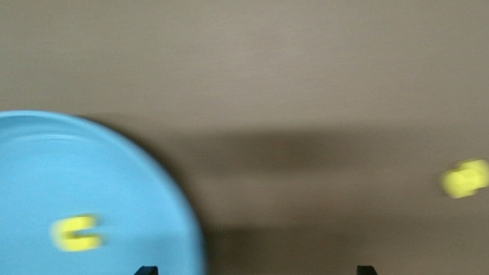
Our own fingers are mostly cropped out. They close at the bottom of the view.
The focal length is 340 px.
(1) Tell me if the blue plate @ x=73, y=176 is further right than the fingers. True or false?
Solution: false
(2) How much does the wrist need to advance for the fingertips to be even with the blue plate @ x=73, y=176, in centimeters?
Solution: 5.9 centimeters more.
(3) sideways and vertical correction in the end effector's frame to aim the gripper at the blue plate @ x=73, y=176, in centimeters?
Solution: Move 12.6 centimeters to the left and 3.7 centimeters up.
